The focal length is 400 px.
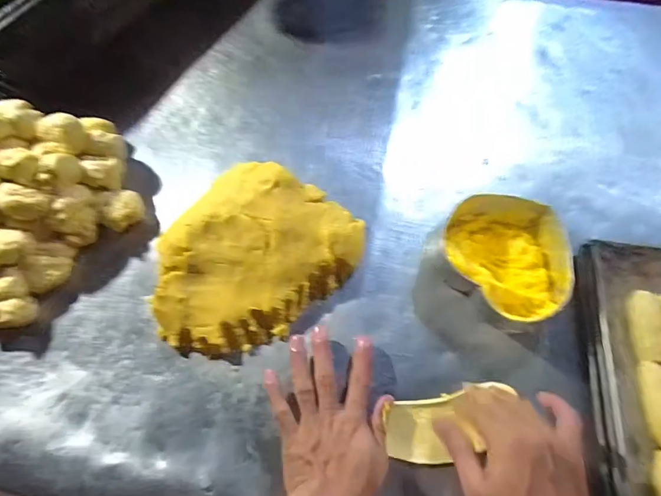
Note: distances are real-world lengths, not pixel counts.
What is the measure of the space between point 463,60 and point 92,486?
0.768m

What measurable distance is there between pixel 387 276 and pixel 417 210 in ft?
0.376

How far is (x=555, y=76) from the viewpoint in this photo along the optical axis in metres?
0.660

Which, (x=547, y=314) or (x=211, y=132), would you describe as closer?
(x=547, y=314)

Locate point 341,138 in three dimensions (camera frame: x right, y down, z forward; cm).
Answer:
(1.7, -16.4, 59.0)

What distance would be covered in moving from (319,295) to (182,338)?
0.167 metres

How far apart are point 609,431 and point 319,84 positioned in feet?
1.955

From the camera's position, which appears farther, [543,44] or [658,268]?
[543,44]

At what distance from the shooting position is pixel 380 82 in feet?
2.081

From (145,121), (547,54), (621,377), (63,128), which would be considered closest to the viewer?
(621,377)

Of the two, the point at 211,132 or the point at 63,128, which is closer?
the point at 63,128

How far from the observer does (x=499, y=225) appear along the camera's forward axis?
0.527 metres

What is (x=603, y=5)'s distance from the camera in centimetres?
71.0

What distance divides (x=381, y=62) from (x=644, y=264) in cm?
47.5

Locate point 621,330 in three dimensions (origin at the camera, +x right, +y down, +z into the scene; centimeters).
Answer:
(33.2, 9.4, 45.1)

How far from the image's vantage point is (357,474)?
0.361 metres

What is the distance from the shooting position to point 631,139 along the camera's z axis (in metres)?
0.598

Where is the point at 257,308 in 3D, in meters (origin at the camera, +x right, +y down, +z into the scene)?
(-0.084, 0.069, 0.456)

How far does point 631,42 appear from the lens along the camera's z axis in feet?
2.223

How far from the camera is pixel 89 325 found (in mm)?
484

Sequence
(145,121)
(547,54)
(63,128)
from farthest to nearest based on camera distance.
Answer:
(547,54), (145,121), (63,128)

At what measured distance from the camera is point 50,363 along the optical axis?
1.497 ft

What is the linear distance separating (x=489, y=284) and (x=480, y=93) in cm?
35.4
